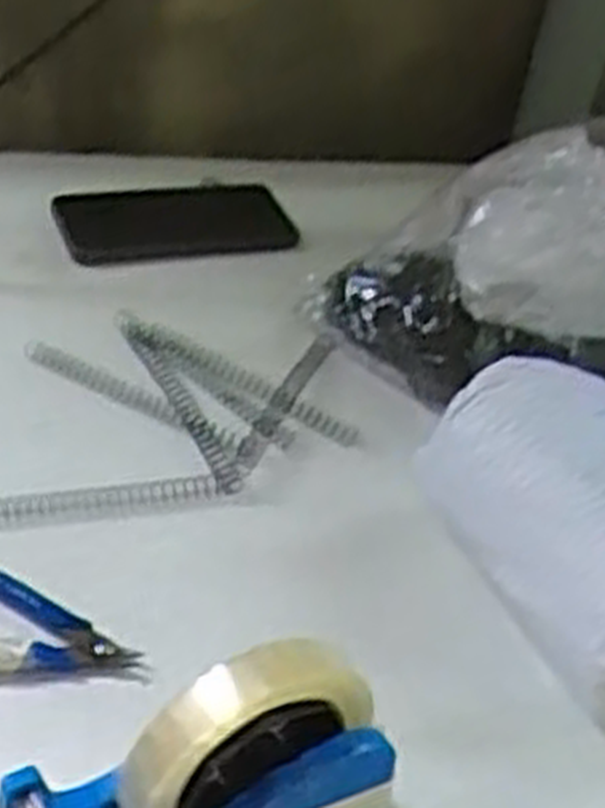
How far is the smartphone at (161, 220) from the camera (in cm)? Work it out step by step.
Edge pixels: (60, 234), (291, 218)
Physical size across the view: about 17.1 cm
Size in the image = sqrt((291 - 60)^2 + (234 - 218)^2) = 232 px
Focal length: about 1250 px
Distance from the camera = focal length * physical size / size in the image = 1250 * 17.1 / 232 = 92.1 cm
